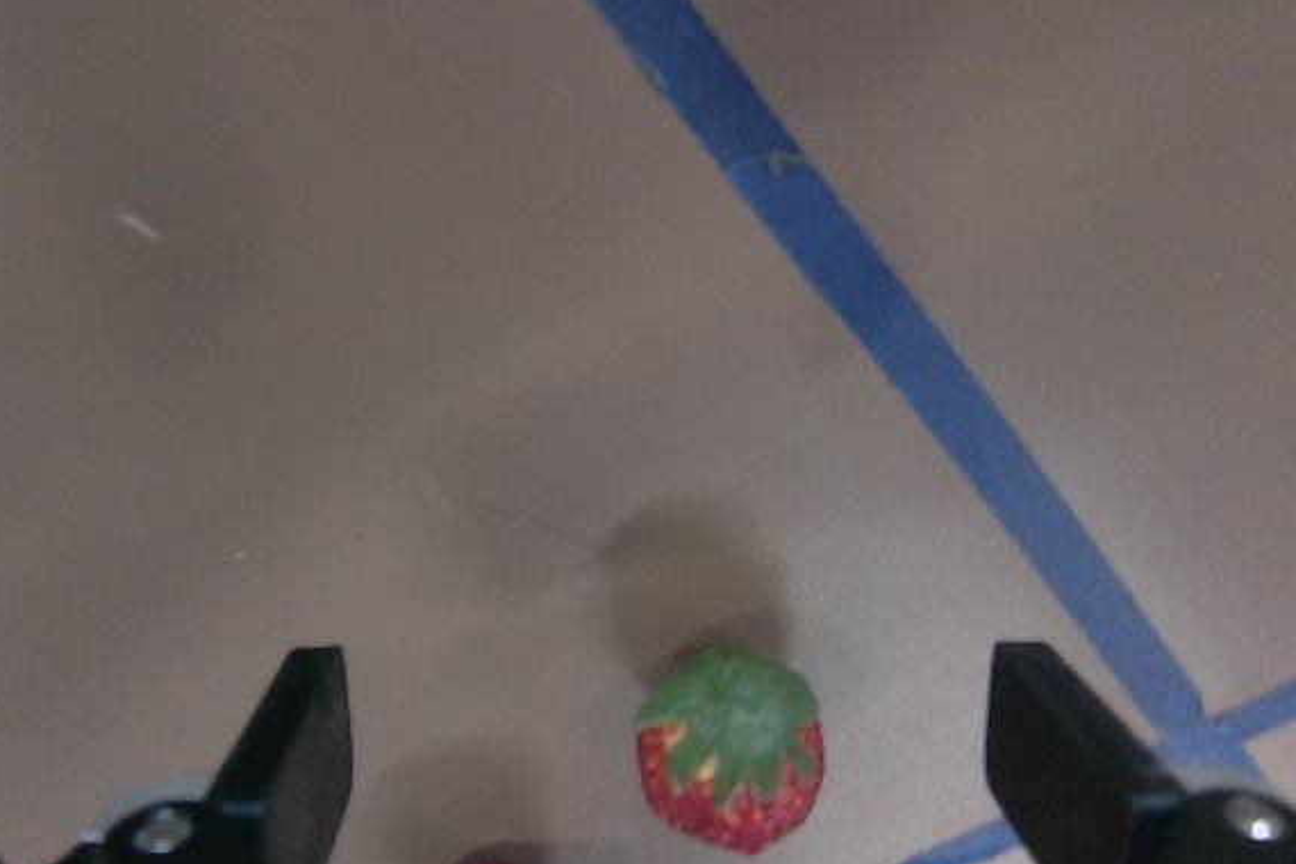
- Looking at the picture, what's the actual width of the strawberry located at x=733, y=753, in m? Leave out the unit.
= 0.031
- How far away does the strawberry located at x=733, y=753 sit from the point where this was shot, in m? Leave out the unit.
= 0.169
